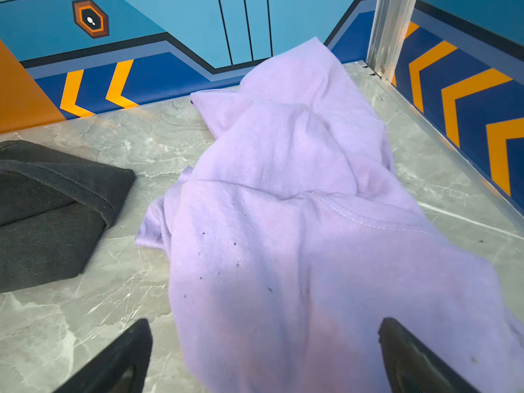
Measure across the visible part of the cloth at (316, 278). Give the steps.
True size ≈ 18.2 cm
Opposite edges: (191, 373), (417, 204)
Size in the image = √((417 - 191)² + (373 - 204)²) = 282 px
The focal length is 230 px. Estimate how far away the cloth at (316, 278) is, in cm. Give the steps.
Depth = focal length · true size / size in the image = 230 · 18.2 / 282 = 14.8 cm
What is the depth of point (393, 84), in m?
0.429
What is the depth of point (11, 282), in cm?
17.7
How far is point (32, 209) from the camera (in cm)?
19.4
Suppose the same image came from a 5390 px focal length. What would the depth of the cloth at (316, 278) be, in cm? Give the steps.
Depth = focal length · true size / size in the image = 5390 · 18.2 / 282 = 347.9 cm
